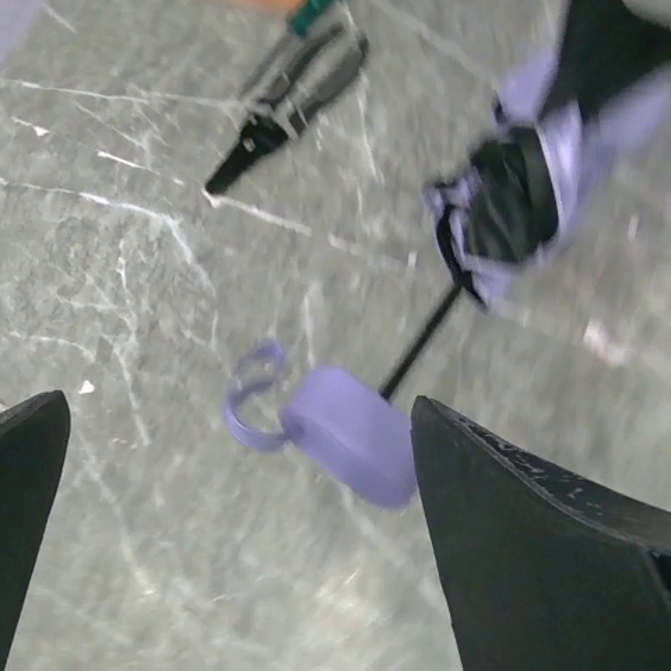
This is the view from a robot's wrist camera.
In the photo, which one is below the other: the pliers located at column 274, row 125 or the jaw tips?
In the photo, the jaw tips are below the pliers located at column 274, row 125.
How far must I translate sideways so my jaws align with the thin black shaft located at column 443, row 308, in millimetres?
Just about 126 mm to the right.
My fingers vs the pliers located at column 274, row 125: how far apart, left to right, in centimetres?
Probably 1.2 cm to the right.
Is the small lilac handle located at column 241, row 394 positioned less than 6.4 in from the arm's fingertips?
no
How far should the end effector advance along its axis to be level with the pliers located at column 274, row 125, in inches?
Roughly 13.9 in ahead of the tips.
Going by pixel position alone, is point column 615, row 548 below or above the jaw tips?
Point column 615, row 548 appears below the jaw tips in the image.
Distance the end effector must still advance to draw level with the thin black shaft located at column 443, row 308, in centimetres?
19.3 cm forward.
